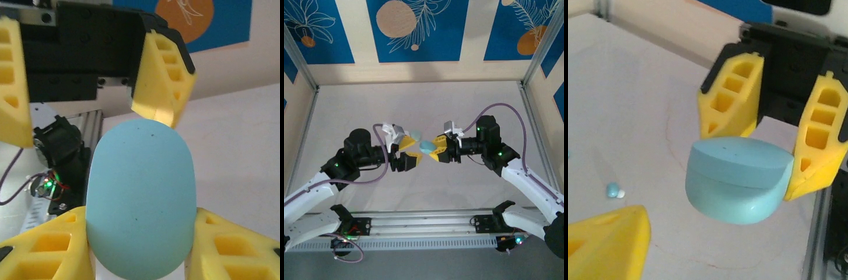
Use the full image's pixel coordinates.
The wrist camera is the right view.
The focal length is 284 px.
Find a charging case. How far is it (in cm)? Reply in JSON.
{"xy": [740, 179], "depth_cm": 9.8}
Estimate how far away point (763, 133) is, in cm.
60.1
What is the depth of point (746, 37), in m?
0.178
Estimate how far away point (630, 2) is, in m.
0.792
